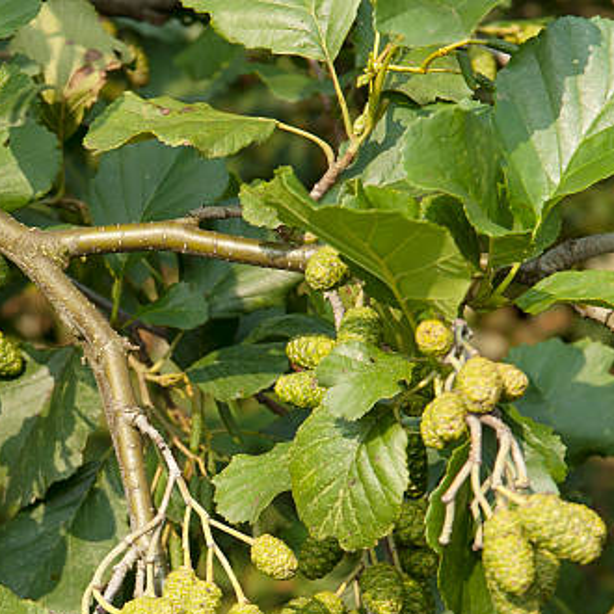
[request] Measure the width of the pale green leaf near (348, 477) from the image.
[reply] 2.8 cm.
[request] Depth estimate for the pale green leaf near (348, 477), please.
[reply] 37.9 cm.
